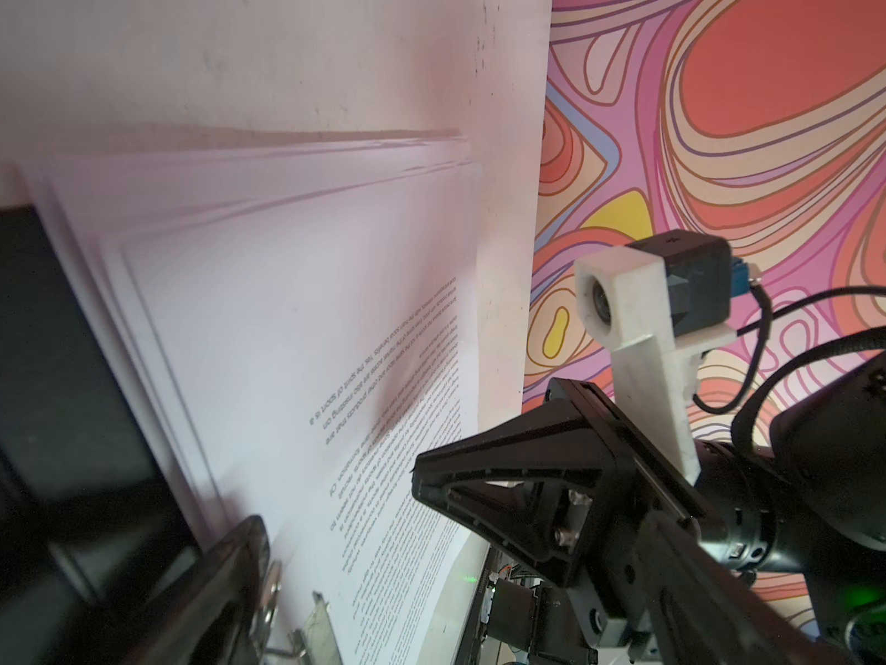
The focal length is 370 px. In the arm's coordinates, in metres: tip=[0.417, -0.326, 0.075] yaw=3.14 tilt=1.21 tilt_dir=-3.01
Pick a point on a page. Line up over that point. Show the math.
Page: pixel (307, 306)
Going straight down, the gripper lands at: (267, 482)
Offset right in the picture ≈ 0.024 m
Offset up in the picture ≈ 0.046 m
Picture right, in the arm's axes = (cos(yaw), sin(yaw)) = (cos(3.14), sin(3.14)) = (-1.000, 0.002)
Picture up, in the arm's axes = (-sin(yaw), cos(yaw)) = (-0.002, -1.000)
Move = offset right × picture right + offset up × picture up = 0.024 × (-1.000, 0.002) + 0.046 × (-0.002, -1.000) = (-0.024, -0.046) m
New position = tip + move = (0.417, -0.326) + (-0.024, -0.046) = (0.393, -0.372) m
Length of the move = √((-0.024)² + (-0.046)²) = 0.052 m
Lined up to begin with (within 0.02 m)? 0.052 ≥ 0.02, so no
